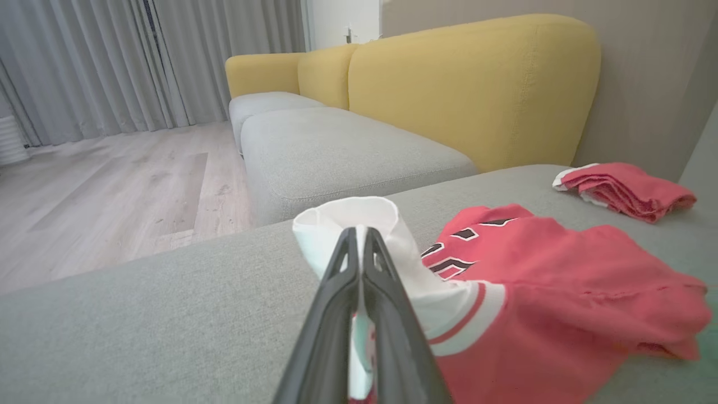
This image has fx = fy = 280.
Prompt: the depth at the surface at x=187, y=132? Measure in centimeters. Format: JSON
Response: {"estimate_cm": 269.5}

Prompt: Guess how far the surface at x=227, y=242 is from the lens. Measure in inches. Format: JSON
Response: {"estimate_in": 13.8}

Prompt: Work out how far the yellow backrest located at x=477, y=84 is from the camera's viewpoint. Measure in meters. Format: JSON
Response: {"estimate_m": 0.722}

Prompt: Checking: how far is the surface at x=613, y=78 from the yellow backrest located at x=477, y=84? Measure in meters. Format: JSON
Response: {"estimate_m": 0.356}

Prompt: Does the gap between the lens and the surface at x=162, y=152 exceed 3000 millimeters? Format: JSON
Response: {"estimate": false}

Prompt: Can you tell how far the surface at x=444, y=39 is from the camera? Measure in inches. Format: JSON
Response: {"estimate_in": 32.8}

